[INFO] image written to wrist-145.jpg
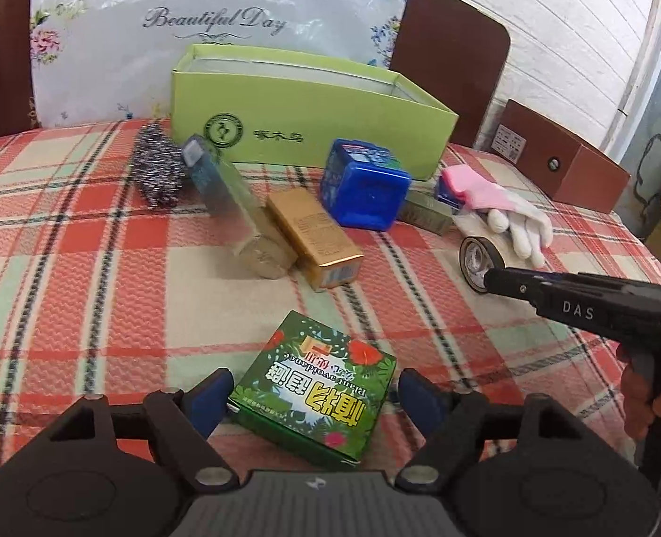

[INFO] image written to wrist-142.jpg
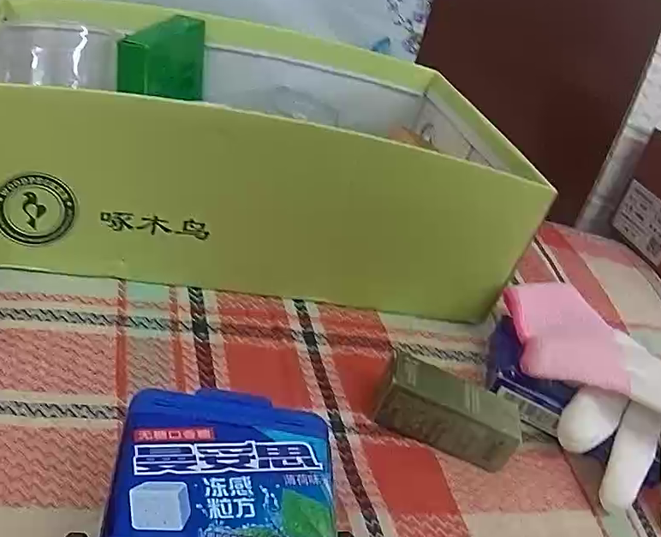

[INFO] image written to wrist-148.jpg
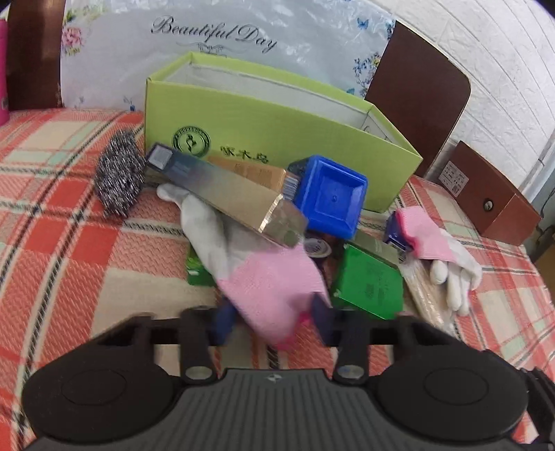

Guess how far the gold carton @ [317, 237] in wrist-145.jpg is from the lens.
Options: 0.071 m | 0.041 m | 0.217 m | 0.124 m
0.217 m

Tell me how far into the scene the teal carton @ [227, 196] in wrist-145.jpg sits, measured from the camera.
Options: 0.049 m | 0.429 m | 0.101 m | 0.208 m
0.208 m

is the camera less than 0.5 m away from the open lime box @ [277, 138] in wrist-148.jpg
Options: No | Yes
Yes

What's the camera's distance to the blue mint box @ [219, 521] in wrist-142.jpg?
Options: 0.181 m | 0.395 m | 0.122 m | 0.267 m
0.122 m

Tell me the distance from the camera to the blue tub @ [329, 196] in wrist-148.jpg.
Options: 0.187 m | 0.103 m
0.187 m

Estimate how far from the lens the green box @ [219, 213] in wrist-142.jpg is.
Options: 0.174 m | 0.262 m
0.262 m

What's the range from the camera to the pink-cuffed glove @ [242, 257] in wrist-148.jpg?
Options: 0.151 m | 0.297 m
0.151 m

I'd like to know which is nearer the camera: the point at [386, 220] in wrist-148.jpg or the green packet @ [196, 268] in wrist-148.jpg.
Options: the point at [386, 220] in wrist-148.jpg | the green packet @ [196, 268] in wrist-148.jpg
the green packet @ [196, 268] in wrist-148.jpg

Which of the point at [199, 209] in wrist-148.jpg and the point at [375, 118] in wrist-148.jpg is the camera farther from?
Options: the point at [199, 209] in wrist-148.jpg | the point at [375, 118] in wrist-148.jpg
the point at [375, 118] in wrist-148.jpg

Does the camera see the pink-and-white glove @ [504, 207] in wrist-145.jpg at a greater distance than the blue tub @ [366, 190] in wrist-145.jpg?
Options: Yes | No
Yes

